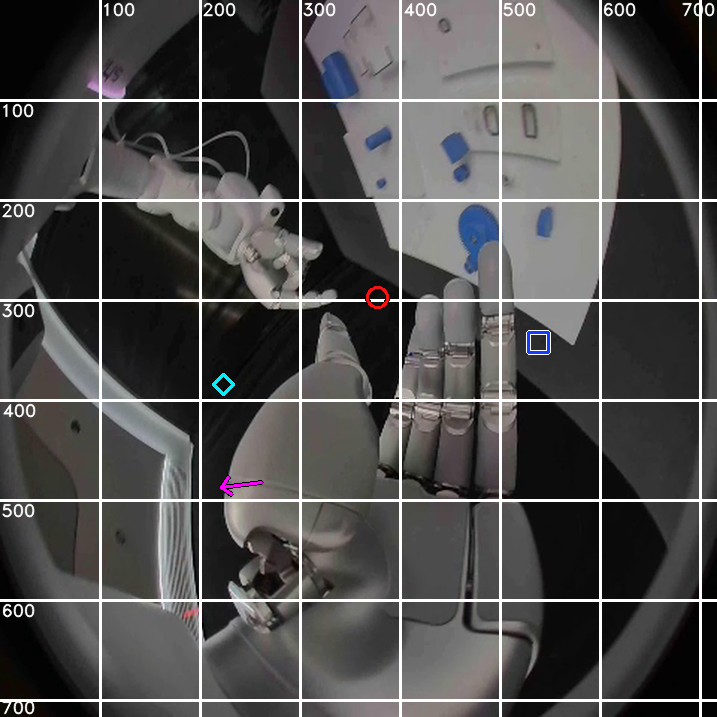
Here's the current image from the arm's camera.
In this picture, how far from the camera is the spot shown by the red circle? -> Roughly 100.9 centimetres.
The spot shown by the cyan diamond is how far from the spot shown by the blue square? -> Roughly 171.8 centimetres.
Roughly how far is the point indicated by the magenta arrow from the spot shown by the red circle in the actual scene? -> Roughly 123.5 centimetres.
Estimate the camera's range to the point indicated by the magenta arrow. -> Roughly 89.4 centimetres.
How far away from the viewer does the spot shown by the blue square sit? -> Roughly 21.6 centimetres.
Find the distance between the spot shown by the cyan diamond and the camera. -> Roughly 131.1 centimetres.
